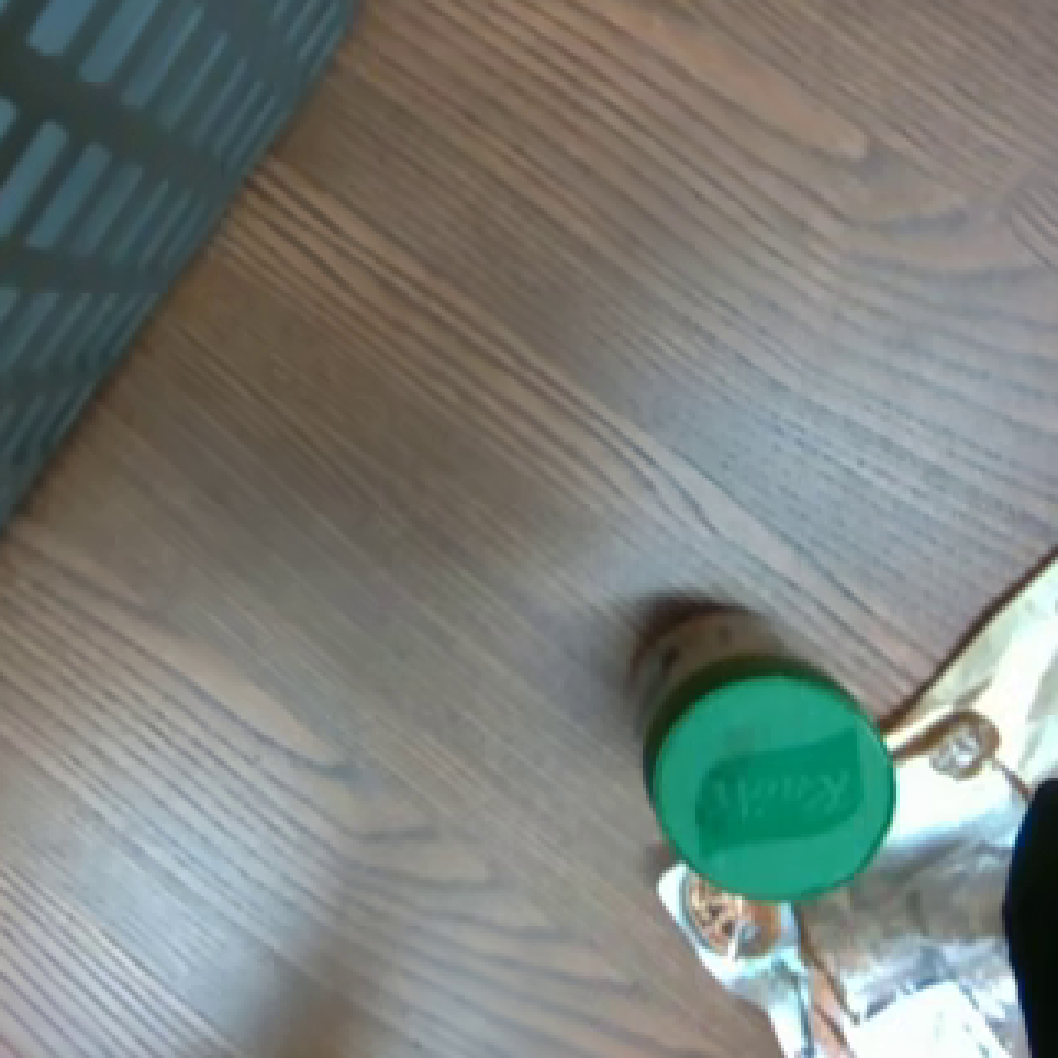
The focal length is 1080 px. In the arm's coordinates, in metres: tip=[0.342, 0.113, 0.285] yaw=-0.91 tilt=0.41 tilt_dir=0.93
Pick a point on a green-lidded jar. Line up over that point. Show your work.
Green-lidded jar: pixel (763, 746)
Where the gripper would land: (474, 510)
Offset right in the image ≈ 0.084 m
Offset up in the image ≈ -0.056 m
Image right, in the arm's axes = (cos(yaw), sin(yaw)) = (cos(-0.91), sin(-0.91)) = (0.614, -0.790)
Image up, in the arm's axes = (-sin(yaw), cos(yaw)) = (0.790, 0.614)
Move = offset right * image right + offset up * image up = 0.084 * (0.614, -0.790) + (-0.056) * (0.790, 0.614) = (0.007, -0.101) m
New position = tip + move = (0.342, 0.113) + (0.007, -0.101) = (0.349, 0.012) m
Distance to move = sqrt(0.007^2 + (-0.101)^2) = 0.101 m
Lined up already (within 0.02 m)? 0.101 >= 0.02, so no
